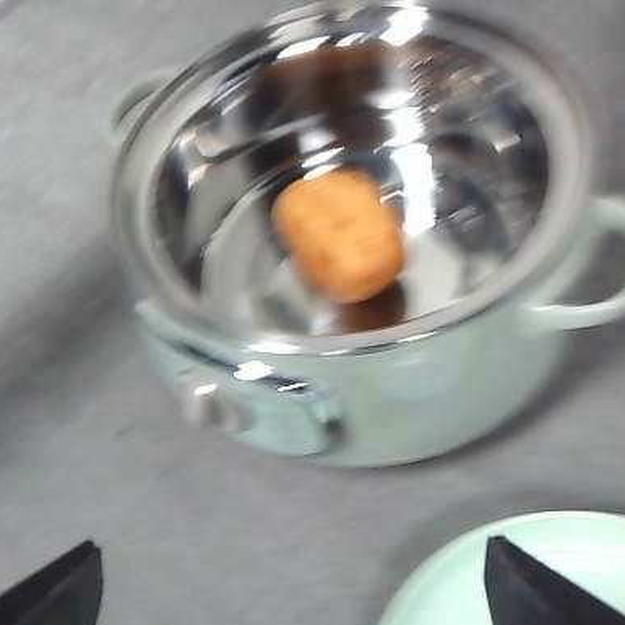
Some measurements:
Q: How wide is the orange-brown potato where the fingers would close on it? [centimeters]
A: 6.1 centimetres
